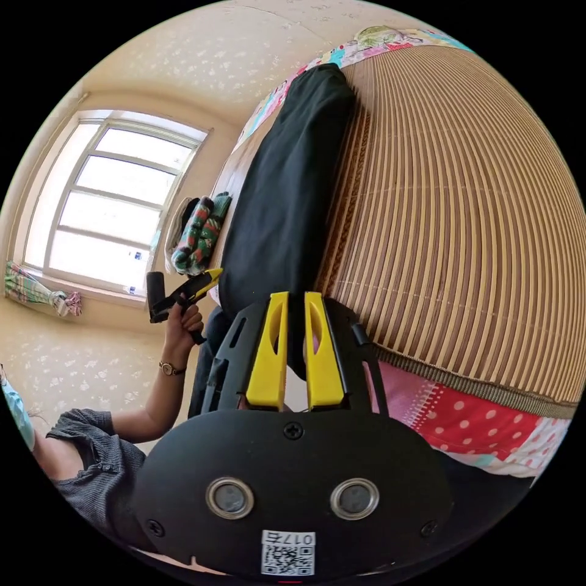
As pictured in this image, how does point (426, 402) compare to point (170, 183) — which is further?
point (170, 183)

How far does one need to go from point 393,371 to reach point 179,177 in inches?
81.24

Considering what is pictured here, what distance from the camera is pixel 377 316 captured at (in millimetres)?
121

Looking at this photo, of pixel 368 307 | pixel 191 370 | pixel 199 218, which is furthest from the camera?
pixel 191 370

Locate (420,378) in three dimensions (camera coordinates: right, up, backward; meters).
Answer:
(0.087, -0.054, -0.089)

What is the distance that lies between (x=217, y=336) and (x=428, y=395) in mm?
452

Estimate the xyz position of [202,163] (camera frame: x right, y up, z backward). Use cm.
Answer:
(-86.1, 129.7, -120.0)

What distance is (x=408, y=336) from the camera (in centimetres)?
10.0

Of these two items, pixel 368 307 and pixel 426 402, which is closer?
pixel 426 402

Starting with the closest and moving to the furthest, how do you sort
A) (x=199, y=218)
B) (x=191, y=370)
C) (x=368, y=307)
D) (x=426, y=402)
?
(x=426, y=402)
(x=368, y=307)
(x=199, y=218)
(x=191, y=370)

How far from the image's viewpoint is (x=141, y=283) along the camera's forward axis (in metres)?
1.258

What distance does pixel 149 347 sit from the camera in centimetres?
116.3

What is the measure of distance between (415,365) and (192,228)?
0.632m

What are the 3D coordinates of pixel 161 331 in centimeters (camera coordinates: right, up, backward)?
(-129.6, -32.3, -138.1)

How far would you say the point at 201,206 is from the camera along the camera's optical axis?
484 mm

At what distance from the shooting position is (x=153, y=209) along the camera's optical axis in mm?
1201

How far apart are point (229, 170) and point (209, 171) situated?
0.827 m

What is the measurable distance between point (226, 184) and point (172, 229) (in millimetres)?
344

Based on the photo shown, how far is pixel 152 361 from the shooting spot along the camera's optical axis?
102.6cm

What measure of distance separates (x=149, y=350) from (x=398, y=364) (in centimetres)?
171.3

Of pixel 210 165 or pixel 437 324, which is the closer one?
pixel 437 324

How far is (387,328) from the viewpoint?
113 mm

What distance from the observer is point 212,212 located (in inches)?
20.05
